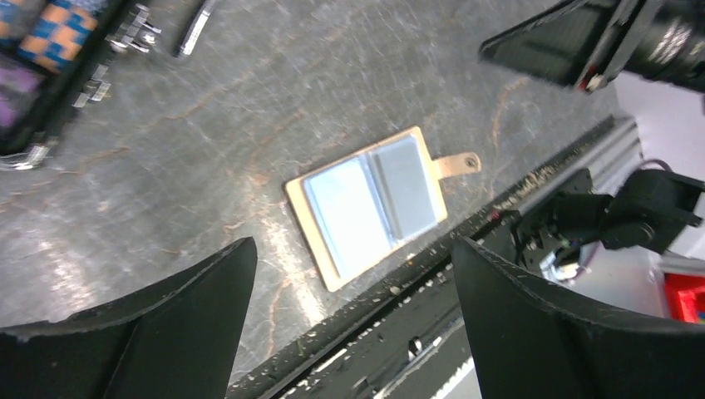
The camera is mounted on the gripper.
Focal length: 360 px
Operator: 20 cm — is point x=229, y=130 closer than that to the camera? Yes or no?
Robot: no
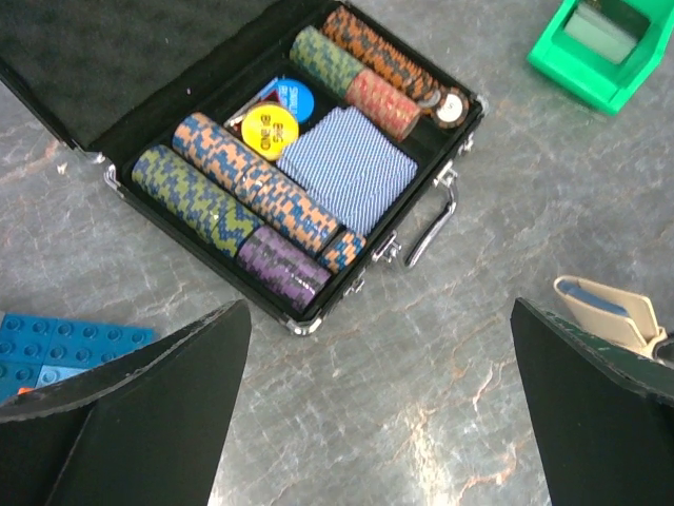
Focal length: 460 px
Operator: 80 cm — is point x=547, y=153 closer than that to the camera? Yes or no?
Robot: yes
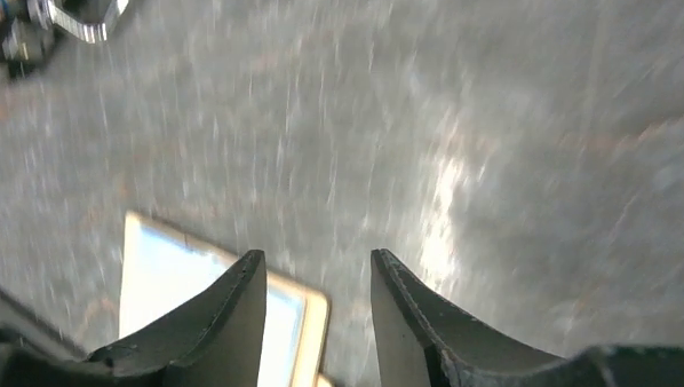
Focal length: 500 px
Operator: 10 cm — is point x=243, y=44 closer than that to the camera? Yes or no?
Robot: no
